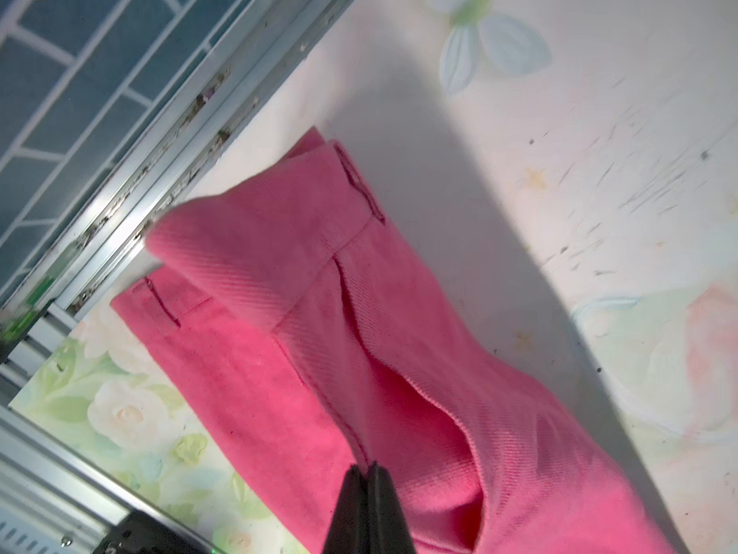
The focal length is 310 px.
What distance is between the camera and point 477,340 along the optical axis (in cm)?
29.3

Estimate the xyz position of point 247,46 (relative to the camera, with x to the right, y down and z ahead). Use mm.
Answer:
(-91, -161, 242)

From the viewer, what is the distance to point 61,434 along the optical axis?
27.5 centimetres

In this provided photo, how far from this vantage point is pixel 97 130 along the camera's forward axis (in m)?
0.239

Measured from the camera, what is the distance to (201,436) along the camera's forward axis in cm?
28.8

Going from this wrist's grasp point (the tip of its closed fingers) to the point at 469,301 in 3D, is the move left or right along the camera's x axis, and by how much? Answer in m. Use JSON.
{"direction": "right", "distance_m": 0.094}

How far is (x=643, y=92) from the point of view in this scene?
0.875ft

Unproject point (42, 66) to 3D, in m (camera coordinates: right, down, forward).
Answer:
(-0.185, -0.112, 0.181)

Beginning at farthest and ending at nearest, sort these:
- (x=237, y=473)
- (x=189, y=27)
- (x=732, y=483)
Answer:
(x=732, y=483) > (x=237, y=473) > (x=189, y=27)

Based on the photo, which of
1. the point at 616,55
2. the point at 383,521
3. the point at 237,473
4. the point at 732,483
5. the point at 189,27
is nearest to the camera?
the point at 383,521

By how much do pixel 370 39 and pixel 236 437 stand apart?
0.339 metres

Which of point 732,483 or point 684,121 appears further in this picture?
point 732,483

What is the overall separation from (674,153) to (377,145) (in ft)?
0.858

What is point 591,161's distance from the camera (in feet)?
0.897

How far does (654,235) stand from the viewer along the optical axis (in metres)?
0.293

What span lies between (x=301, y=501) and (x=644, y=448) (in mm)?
386

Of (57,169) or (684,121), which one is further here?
(684,121)

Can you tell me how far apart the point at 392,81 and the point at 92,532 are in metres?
0.487

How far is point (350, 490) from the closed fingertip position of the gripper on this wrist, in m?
0.016

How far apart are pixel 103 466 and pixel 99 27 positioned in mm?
337

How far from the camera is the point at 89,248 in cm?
26.9

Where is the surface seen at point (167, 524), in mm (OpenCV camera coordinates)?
(-208, 239, 304)

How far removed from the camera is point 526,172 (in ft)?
0.886

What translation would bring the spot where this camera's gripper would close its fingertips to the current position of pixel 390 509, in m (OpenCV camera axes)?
(0.006, -0.005, -0.022)

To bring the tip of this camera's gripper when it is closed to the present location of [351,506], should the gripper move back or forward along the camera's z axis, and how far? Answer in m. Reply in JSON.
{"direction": "back", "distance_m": 0.021}

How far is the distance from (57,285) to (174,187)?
0.136 meters

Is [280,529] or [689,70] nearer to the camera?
[689,70]
